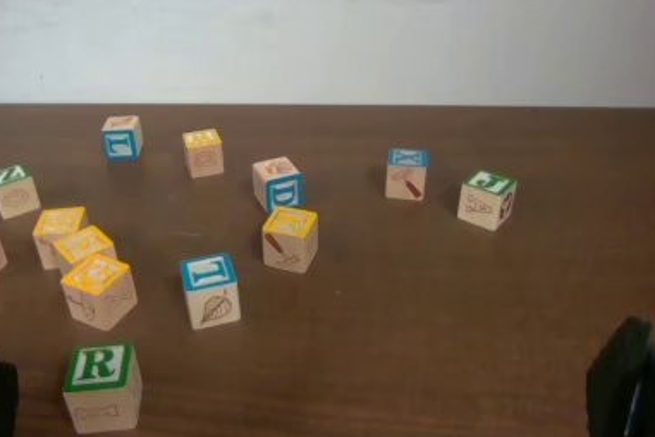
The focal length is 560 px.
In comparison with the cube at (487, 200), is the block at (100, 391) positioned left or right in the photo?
left

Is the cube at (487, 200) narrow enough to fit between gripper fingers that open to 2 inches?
yes

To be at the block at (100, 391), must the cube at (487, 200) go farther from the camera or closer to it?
closer

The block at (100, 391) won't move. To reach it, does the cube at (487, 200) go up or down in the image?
down

